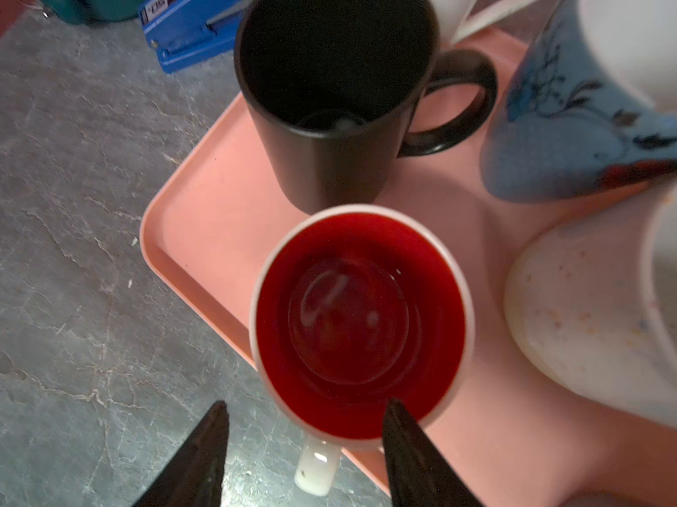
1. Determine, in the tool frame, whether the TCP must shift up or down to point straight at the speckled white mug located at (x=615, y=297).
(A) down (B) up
B
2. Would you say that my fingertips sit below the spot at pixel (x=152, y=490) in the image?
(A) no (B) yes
A
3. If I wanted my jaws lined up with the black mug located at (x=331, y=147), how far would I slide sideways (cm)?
Right 1.3 centimeters.
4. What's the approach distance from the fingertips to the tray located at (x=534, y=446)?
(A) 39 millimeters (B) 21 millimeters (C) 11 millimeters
A
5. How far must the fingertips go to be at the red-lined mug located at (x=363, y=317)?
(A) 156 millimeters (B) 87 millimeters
B
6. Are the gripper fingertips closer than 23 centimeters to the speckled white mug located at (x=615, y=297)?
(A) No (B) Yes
B
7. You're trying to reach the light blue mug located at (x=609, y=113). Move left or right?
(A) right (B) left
A
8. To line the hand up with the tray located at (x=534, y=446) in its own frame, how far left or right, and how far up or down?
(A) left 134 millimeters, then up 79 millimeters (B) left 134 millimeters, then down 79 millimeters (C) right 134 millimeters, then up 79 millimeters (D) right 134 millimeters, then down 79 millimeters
D
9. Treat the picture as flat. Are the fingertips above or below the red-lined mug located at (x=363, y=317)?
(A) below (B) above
A
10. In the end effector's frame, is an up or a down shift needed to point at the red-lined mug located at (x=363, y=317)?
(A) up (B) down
B
